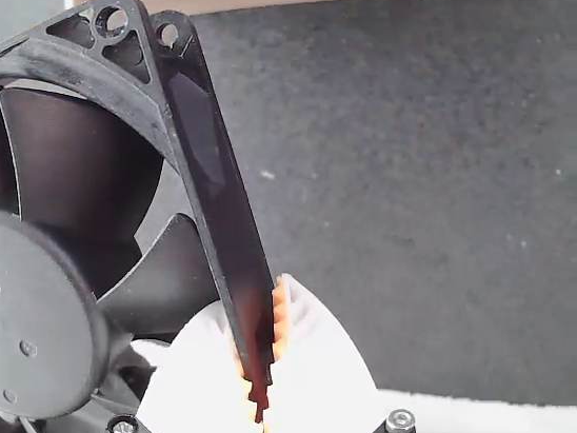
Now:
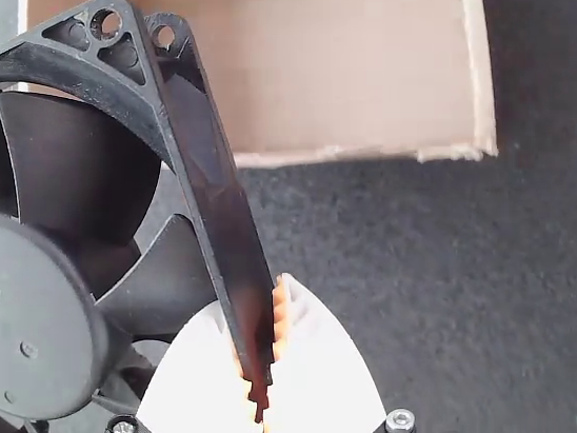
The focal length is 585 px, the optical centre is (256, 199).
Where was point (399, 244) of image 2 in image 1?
[352, 74]
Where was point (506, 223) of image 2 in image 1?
[439, 60]
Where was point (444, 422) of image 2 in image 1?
[392, 236]
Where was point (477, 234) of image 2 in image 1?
[414, 67]
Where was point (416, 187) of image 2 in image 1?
[366, 29]
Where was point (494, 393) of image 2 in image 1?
[434, 211]
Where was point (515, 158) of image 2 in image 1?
[445, 9]
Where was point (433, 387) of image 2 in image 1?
[381, 200]
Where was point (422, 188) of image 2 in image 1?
[371, 30]
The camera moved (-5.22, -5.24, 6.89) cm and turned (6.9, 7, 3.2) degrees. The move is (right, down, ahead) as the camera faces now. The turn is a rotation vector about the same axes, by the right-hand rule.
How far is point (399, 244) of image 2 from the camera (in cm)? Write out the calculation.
In image 1: (352, 74)
Lens distortion: small
Corrected for the turn = (352, 74) rotated by (-6.9, -7, -3.2) degrees = (274, 144)
Parallax in x = 274 - 399 = -125 px
Pixels from centre = 274 - 256 = 18 px
Depth = (focal length · move right - pixels from centre · move ahead) / parallax = (585 · (-5.22) - 18 · 6.89) / (-125) = (-3053.7 - 124.02) / (-125) = -3177.72 / (-125) = 25.4 cm
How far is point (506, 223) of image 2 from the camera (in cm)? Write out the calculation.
In image 1: (439, 60)
Lens distortion: too large to triangulate
Estimated depth ≈ 23.2 cm
